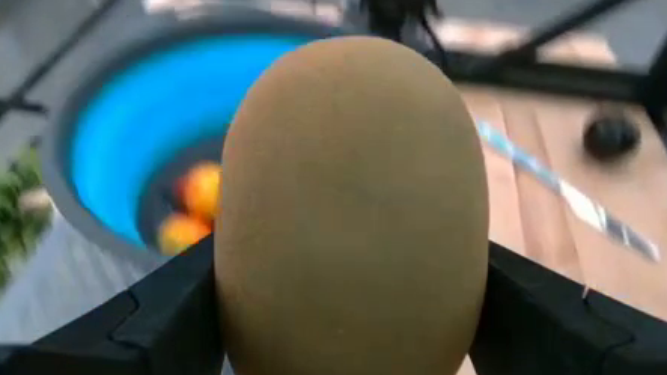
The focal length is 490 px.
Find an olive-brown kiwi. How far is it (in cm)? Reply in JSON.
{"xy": [353, 220], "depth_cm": 7.4}
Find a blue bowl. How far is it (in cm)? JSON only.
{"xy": [155, 100], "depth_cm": 29.7}
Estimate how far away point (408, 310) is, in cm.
7.5
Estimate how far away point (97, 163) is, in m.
0.248
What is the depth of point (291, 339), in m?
0.076
